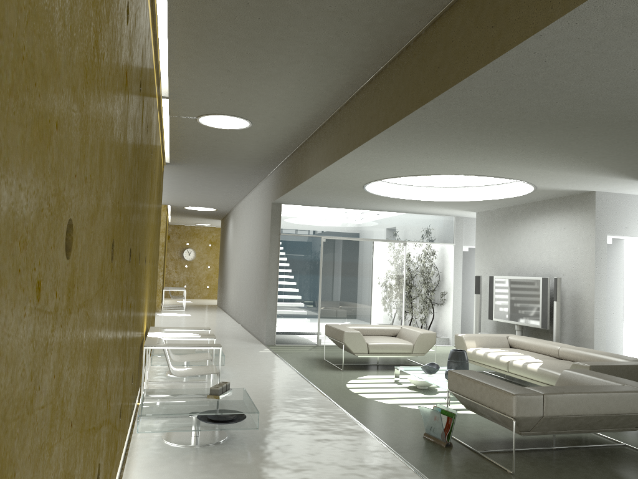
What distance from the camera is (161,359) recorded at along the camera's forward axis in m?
7.24

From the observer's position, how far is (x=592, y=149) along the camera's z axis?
5395 millimetres

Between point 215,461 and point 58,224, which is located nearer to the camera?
point 58,224

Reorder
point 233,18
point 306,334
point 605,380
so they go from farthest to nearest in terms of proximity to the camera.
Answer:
point 306,334 → point 605,380 → point 233,18

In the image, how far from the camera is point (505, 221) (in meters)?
9.82

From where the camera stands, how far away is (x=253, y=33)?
14.6ft

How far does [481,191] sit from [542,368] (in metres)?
3.59

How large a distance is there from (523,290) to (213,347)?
5593 millimetres

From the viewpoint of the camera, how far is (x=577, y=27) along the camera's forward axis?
2.83 metres

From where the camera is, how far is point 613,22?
9.04 feet

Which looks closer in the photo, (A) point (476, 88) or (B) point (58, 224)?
(B) point (58, 224)

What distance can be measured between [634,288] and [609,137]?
160 inches

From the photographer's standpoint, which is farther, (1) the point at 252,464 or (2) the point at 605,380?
(2) the point at 605,380

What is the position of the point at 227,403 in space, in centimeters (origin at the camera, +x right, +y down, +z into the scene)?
(-75, 134, 451)

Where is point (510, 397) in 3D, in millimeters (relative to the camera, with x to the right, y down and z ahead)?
(1406, 1159, 4054)

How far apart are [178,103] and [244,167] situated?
12.7 ft

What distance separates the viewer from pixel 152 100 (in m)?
4.83

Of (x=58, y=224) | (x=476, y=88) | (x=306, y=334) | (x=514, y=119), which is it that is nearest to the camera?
(x=58, y=224)

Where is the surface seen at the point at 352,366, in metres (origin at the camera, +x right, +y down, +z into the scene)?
(0.52, 1.93, 8.41)

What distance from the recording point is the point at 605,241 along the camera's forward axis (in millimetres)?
7755

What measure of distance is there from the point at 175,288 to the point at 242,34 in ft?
52.2

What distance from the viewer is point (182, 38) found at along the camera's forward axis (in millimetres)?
4625

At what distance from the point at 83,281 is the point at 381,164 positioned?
5.25m
